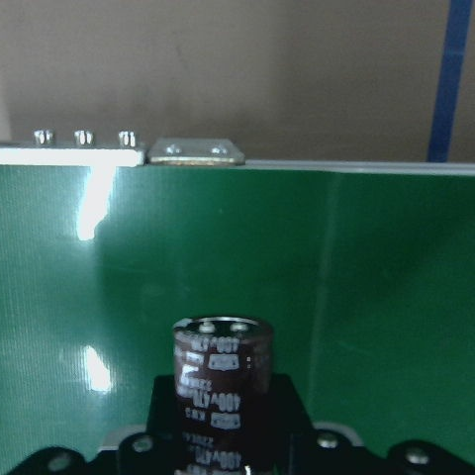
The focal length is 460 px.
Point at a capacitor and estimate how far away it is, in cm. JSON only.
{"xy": [223, 353], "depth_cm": 13.1}
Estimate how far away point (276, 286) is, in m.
0.167
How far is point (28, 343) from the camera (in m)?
0.173
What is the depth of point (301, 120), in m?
0.215
